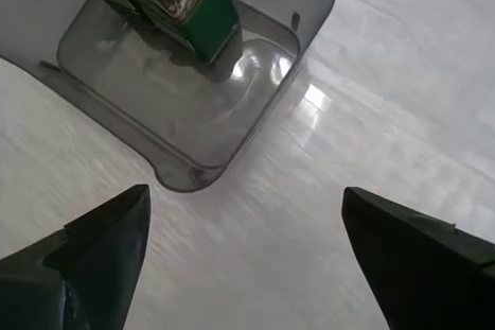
How far must I push the gripper forward so the fingertips line up with the tray located at (190,129) (mm)? Leave out the unit.
Answer: 148
Lateral offset, tool tip to the tray located at (190,129) (mm)?
Answer: 28 left
